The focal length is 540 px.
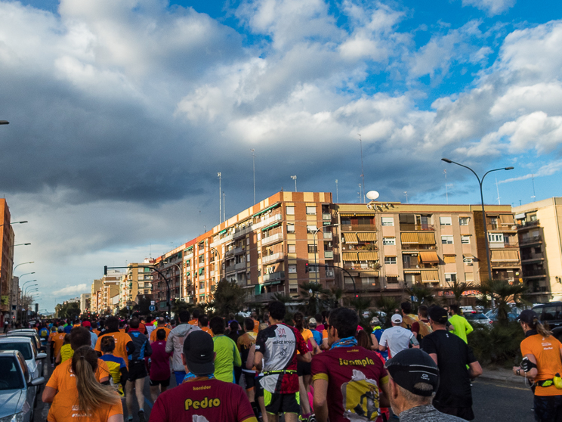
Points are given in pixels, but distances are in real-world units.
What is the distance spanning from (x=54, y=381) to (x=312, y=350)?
5.97m

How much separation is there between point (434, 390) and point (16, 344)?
12292 mm

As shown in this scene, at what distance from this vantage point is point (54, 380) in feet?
14.8

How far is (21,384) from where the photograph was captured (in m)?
7.91

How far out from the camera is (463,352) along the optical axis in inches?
213

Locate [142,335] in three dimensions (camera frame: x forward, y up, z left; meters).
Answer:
(10.17, -2.34, 2.61)

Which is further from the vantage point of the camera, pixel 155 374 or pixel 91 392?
pixel 155 374

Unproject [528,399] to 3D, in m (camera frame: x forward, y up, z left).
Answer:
(10.49, -3.64, -4.77)

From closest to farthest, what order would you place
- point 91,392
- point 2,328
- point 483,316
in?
point 91,392, point 483,316, point 2,328

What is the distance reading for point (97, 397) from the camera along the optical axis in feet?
11.6

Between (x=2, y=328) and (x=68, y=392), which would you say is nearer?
(x=68, y=392)

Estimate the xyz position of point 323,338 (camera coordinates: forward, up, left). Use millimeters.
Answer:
(10021, -2355, -790)

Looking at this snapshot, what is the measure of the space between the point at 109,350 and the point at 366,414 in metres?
4.39

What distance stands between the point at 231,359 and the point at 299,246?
6131 centimetres

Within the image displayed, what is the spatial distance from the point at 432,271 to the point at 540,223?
19.1m

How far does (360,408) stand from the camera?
4.00 meters

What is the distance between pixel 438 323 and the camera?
5789mm

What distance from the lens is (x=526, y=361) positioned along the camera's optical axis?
5.56m

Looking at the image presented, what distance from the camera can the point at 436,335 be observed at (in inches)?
218

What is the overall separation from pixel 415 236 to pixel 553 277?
68.0 ft

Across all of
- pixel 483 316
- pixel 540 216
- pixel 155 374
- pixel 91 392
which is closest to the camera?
pixel 91 392

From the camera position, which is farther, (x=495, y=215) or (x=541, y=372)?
(x=495, y=215)

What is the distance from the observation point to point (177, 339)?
836 centimetres
